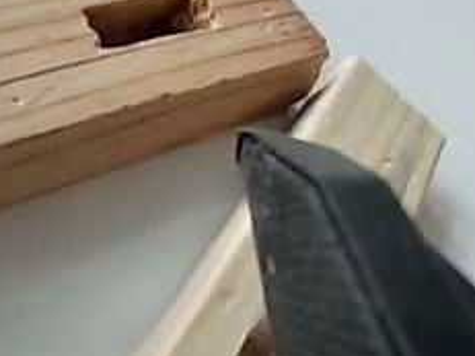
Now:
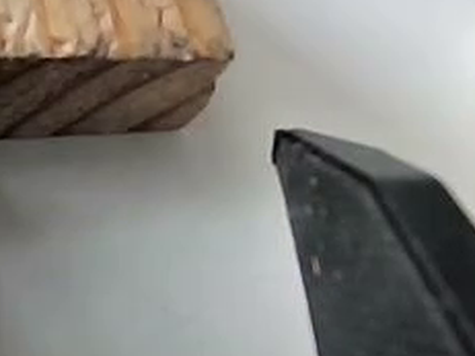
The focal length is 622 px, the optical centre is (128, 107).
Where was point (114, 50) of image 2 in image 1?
moved
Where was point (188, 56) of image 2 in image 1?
moved
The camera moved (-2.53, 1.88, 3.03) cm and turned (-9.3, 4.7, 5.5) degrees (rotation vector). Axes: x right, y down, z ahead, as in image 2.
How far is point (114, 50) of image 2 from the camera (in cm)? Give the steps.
Match in image 1: it moved, so can't triangulate
Depth by eye ~ 8.5 cm
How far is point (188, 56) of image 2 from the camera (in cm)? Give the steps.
Match in image 1: it moved, so can't triangulate
Depth by eye ~ 8.9 cm
